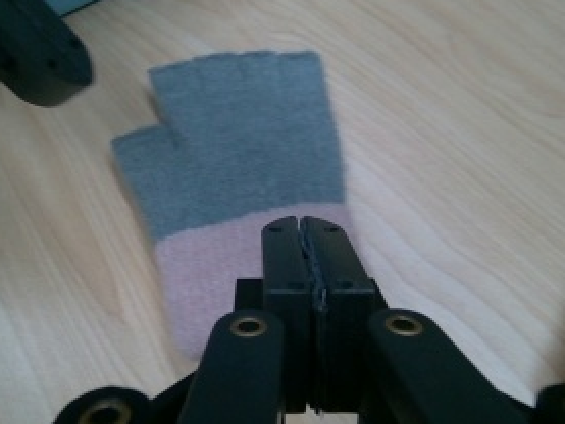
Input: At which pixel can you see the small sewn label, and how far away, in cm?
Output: no small sewn label in view
Input: Work out how far the glove at (239, 143) is from the camera's viewpoint. [cm]
Output: 21.2 centimeters
